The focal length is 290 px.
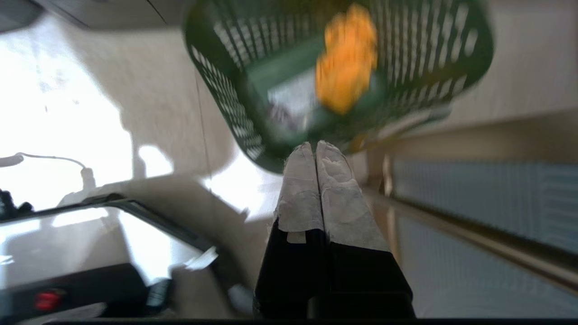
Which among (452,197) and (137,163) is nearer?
(452,197)

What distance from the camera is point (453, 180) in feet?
1.318

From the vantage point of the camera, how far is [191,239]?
18.84 inches

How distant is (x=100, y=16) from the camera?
0.561m

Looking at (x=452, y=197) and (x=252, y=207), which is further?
(x=252, y=207)

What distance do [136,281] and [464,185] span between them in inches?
19.49

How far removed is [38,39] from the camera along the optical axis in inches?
25.00

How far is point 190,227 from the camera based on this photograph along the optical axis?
0.688 m

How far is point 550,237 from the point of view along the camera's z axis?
0.283 meters

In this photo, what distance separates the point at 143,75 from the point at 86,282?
1.422 ft

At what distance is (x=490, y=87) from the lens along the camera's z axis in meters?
0.721

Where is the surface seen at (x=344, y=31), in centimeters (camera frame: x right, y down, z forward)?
(11.1, -27.6, 61.8)

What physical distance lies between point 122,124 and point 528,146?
2.351ft

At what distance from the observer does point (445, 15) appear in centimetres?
47.7

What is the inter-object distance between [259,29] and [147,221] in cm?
39.2

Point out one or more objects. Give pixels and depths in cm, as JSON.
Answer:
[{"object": "clothes", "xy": [347, 58], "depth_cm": 62.5}]

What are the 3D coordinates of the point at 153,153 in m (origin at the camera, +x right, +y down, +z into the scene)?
(-0.310, -0.024, 0.667)

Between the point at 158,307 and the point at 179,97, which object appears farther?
the point at 179,97
